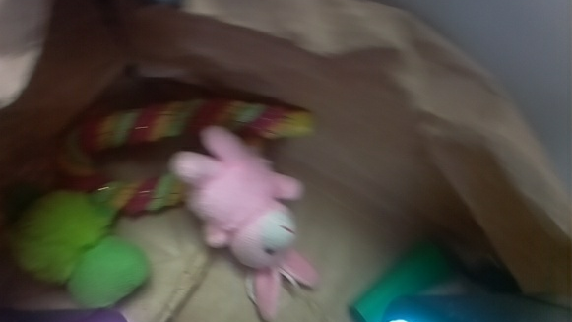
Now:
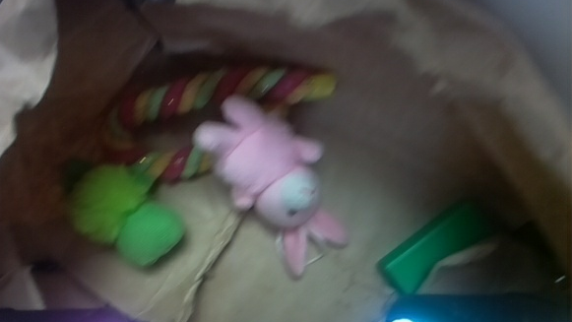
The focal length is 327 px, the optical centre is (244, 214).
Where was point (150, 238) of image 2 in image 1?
[109, 277]
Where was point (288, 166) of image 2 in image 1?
[268, 203]
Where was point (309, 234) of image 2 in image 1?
[281, 276]
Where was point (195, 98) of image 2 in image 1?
[168, 126]
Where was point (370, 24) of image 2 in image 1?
[376, 59]
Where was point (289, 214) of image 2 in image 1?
[266, 253]
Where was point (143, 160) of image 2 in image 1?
[103, 188]
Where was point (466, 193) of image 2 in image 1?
[427, 235]
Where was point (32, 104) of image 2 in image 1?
[0, 107]
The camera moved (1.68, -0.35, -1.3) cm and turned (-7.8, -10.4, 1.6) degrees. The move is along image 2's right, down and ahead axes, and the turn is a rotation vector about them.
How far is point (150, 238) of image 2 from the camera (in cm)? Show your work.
Match in image 1: (109, 277)
Lens distortion: small
Without the rotation = (109, 277) rotated by (7.8, 10.4, -1.6) degrees = (177, 232)
Disparity in x = 177 − 150 = 27 px
Pixels from centre = 177 − 244 = -67 px
Depth = (focal length × move right − pixels from centre × move ahead) ÷ disparity = (327 × 1.68 − (-67) × (-1.3)) ÷ 27 = (549.36 − 87.1) ÷ 27 = 462.26 ÷ 27 = 17.1 cm
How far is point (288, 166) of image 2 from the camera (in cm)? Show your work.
Match in image 1: (268, 203)
Lens distortion: small
Without the rotation = (268, 203) rotated by (7.8, 10.4, -1.6) degrees = (329, 155)
Disparity in x = 329 − 288 = 41 px
Pixels from centre = 329 − 244 = 85 px
Depth = (focal length × move right − pixels from centre × move ahead) ÷ disparity = (327 × 1.68 − 85 × (-1.3)) ÷ 41 = (549.36 − (-110.5)) ÷ 41 = 659.86 ÷ 41 = 16.1 cm
